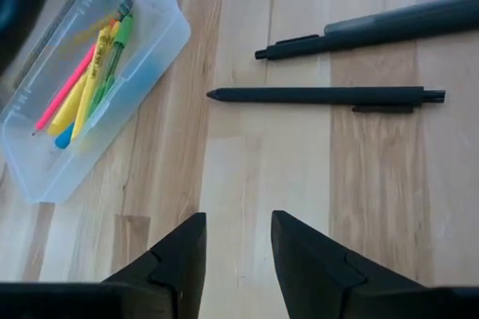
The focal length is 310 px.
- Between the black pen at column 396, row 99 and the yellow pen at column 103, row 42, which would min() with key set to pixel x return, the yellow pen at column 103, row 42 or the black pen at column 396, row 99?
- The yellow pen.
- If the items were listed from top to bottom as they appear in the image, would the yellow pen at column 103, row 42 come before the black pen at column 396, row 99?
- Yes.
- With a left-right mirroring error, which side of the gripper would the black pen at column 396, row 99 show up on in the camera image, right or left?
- Left.
